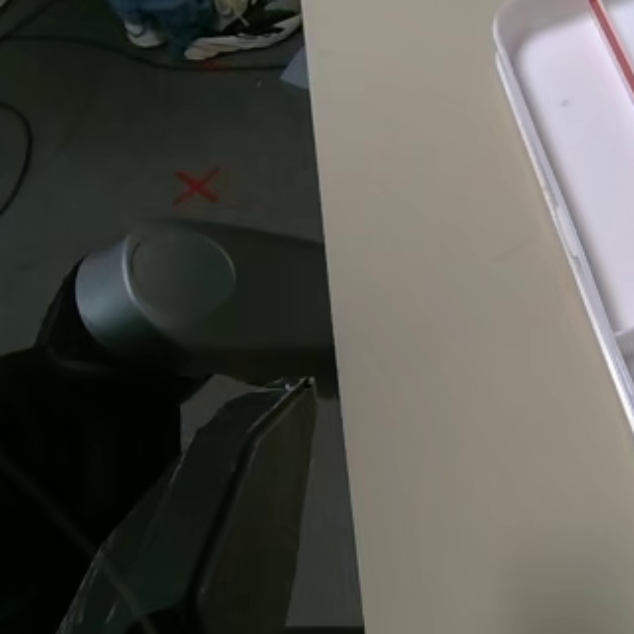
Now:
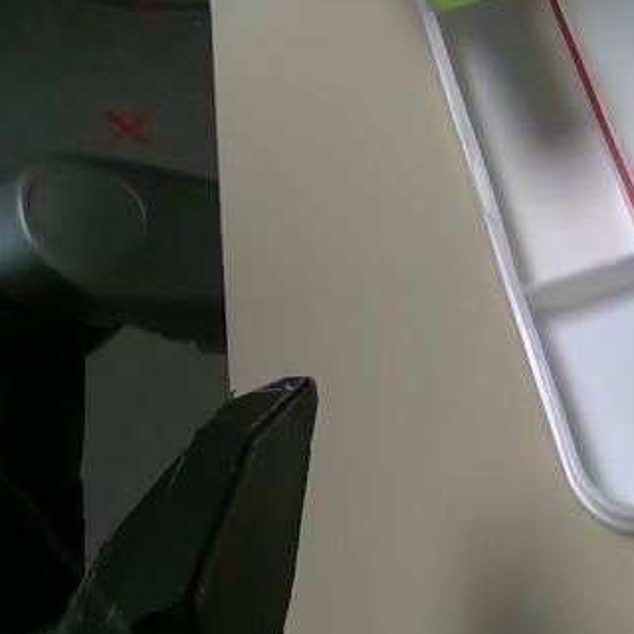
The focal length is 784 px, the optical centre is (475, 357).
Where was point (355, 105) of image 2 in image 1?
[446, 169]
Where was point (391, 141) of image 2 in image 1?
[481, 201]
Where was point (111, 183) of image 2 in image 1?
[205, 243]
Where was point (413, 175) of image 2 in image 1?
[502, 231]
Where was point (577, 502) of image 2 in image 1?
out of view
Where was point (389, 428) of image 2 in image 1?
[492, 465]
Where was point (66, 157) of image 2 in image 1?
[164, 221]
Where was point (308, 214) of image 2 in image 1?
[407, 270]
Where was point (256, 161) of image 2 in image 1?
[358, 223]
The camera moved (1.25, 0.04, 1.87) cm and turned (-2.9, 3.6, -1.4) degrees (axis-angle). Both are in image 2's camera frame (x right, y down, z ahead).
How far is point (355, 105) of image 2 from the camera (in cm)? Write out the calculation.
Same point in image 1: (446, 169)
Lens distortion: small
Without the rotation = (446, 169) rotated by (2.9, -3.6, 1.4) degrees = (401, 124)
Disparity in x = 401 - 355 = 46 px
Pixels from centre = 401 - 475 = -74 px
Depth = (focal length · move right - pixels from centre · move ahead) / disparity = (784 · 1.25 - (-74) · 1.87) / 46 = (980 - (-138.38)) / 46 = 1118.38 / 46 = 24.3 cm
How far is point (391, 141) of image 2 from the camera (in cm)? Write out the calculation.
Same point in image 1: (481, 201)
Lens distortion: small
Without the rotation = (481, 201) rotated by (2.9, -3.6, 1.4) degrees = (436, 159)
Disparity in x = 436 - 391 = 45 px
Pixels from centre = 436 - 475 = -39 px
Depth = (focal length · move right - pixels from centre · move ahead) / disparity = (784 · 1.25 - (-39) · 1.87) / 45 = (980 - (-72.93)) / 45 = 1052.93 / 45 = 23.4 cm
